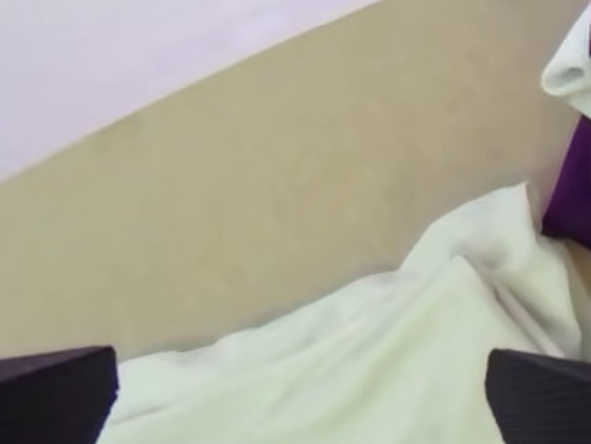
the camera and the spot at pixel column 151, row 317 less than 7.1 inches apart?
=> no
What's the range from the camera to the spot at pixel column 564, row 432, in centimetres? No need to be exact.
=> 8
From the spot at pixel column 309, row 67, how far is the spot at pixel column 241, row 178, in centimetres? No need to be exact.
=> 9
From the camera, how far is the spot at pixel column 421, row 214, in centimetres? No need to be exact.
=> 35
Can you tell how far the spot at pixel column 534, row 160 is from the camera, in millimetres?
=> 337
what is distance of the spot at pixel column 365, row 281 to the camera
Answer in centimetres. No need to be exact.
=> 34
